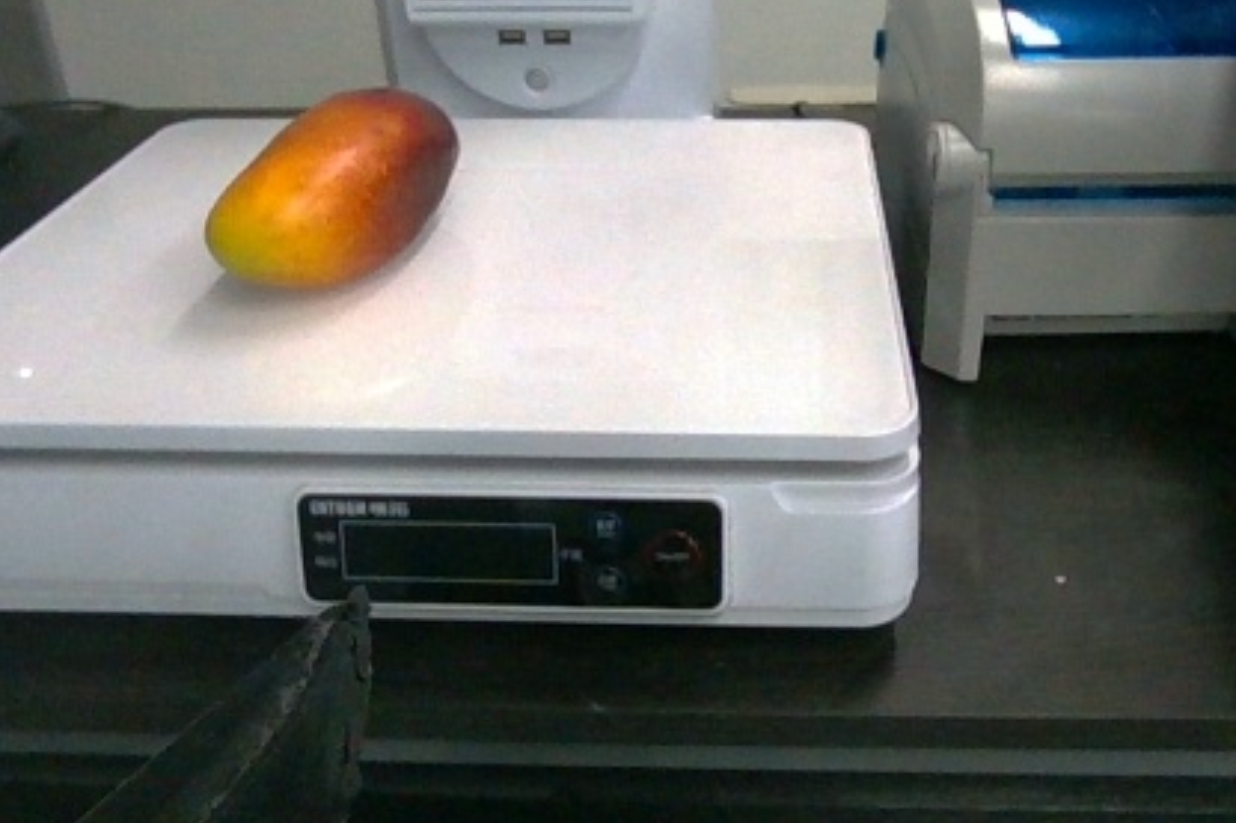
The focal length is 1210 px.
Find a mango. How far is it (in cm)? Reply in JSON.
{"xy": [334, 191], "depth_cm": 41.6}
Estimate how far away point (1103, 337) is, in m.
0.584
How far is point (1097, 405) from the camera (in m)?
0.534
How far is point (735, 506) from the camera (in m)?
0.367
